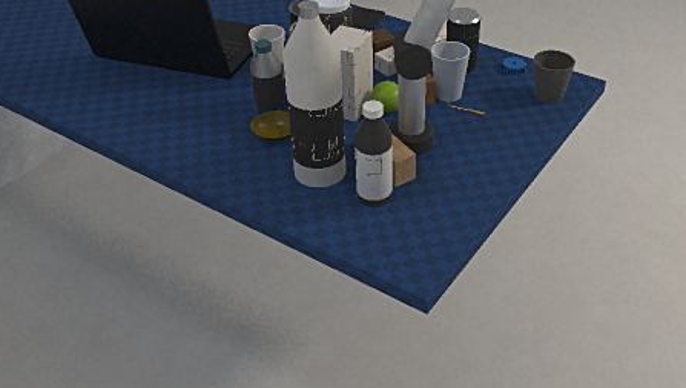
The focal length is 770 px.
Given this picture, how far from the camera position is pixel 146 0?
57.01 inches

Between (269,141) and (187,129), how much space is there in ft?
0.54

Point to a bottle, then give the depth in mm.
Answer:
[266,78], 1395 mm

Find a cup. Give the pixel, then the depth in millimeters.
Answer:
(450, 69), 1407 millimeters

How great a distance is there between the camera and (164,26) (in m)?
1.49

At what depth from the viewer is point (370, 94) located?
1.46 metres

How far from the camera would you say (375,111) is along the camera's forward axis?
1.13m

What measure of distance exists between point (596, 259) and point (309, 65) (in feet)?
4.22

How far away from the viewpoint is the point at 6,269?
7.160 ft

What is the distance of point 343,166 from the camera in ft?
4.21

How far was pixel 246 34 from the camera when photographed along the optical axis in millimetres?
1671

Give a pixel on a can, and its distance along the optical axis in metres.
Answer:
[465,32], 1.469 metres

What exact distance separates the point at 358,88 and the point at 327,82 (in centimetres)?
24.1

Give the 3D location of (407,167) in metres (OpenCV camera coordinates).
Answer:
(0.107, -0.044, 1.263)

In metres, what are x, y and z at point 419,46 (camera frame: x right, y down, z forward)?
(0.122, -0.235, 1.207)

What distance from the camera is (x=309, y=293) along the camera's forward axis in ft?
6.76
